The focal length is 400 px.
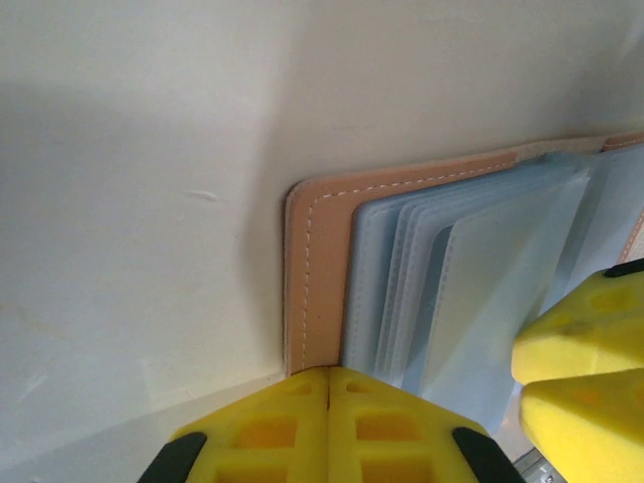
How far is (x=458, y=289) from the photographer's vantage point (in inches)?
3.33

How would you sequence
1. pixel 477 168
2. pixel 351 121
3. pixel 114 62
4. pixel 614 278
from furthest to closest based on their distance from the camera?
pixel 614 278, pixel 477 168, pixel 351 121, pixel 114 62

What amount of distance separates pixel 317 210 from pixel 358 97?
2.1cm

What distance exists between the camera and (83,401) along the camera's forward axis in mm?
64

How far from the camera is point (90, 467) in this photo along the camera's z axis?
0.231 ft

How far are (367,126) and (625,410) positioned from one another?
3.03 inches

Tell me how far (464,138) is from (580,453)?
0.242ft

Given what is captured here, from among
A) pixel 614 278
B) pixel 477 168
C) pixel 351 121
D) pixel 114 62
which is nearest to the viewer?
pixel 114 62

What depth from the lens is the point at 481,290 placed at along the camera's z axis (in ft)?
0.297

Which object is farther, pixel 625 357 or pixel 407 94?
pixel 625 357

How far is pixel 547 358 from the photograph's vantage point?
0.110 metres

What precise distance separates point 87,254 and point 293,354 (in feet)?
0.147

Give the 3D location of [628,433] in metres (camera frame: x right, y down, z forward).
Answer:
(0.059, 0.037, 0.076)

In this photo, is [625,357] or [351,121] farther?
[625,357]

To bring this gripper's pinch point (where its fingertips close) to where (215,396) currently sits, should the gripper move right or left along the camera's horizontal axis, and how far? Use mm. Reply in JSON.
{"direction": "left", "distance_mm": 23}

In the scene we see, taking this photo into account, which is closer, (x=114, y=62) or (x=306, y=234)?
(x=114, y=62)

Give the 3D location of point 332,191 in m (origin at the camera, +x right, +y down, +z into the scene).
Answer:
(0.002, -0.009, 0.070)

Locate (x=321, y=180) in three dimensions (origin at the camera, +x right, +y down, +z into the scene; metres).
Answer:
(0.000, -0.010, 0.069)

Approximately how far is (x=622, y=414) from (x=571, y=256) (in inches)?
2.64

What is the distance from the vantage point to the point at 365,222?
2.86 inches

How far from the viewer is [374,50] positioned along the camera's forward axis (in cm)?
6.5

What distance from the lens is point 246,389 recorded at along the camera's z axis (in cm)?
8.4

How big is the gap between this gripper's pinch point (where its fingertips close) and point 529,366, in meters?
0.062

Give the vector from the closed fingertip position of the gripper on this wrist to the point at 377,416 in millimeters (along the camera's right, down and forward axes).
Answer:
(8, -3, -23)

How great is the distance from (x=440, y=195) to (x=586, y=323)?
0.204ft

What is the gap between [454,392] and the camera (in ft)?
0.347

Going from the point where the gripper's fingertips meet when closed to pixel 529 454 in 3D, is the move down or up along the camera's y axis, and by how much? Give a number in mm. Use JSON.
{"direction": "down", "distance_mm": 108}
